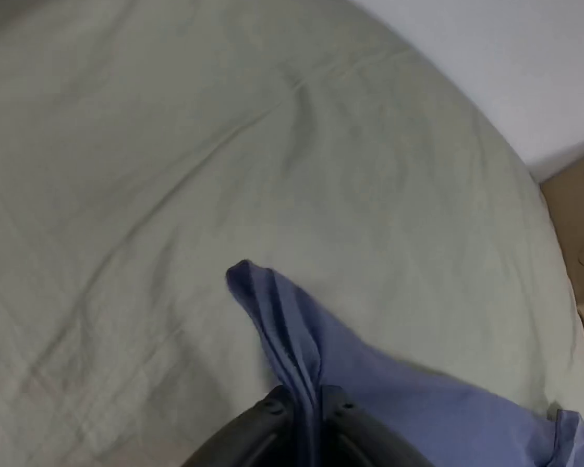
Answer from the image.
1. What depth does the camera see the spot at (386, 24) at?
78.5 cm
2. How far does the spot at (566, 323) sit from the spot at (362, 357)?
64.7 cm
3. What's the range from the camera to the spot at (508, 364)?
27.0 cm
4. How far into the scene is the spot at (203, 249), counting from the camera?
17.7 cm
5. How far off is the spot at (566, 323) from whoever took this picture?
45.8 cm
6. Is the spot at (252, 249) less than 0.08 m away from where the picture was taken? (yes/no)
no
